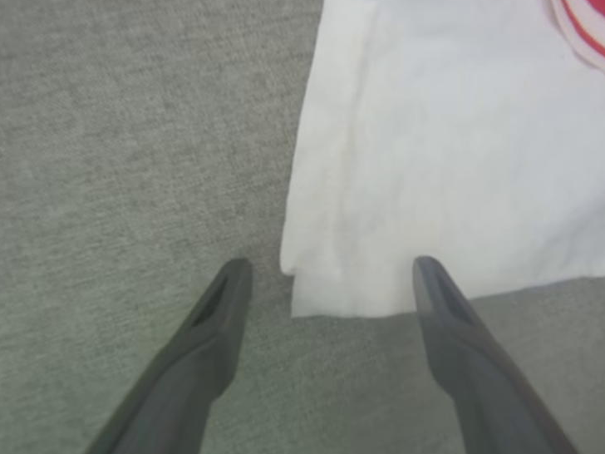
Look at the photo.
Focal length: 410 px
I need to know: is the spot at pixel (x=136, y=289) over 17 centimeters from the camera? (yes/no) No.
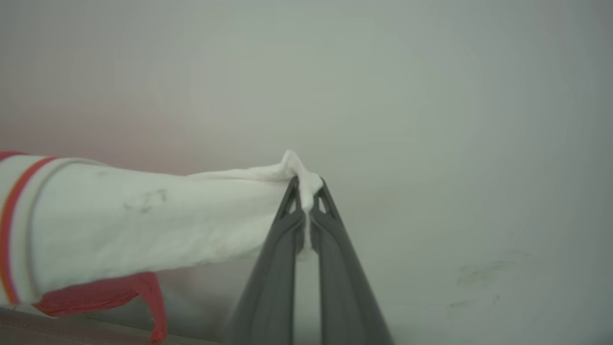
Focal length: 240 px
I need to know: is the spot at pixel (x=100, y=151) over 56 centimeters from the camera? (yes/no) No.
